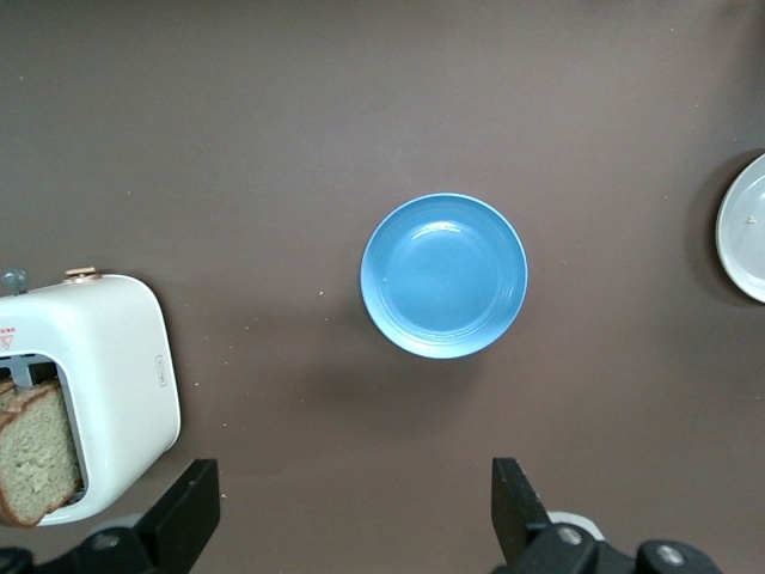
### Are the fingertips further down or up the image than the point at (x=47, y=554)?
up

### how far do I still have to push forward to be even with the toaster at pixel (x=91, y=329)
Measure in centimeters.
about 26.7 cm

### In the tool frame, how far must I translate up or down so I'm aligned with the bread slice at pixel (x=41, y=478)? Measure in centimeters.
down 12.1 cm

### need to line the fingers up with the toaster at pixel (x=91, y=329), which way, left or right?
left

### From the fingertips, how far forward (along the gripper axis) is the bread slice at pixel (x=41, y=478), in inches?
about 8.9 in

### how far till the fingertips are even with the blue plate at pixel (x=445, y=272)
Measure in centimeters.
about 41.0 cm

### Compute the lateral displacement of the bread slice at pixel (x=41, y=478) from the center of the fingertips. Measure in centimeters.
left 29.1 cm

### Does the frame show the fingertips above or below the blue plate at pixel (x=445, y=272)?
below

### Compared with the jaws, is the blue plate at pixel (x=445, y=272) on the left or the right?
right

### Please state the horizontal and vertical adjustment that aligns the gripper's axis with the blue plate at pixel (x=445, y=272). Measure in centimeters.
right 8.1 cm, then up 5.1 cm

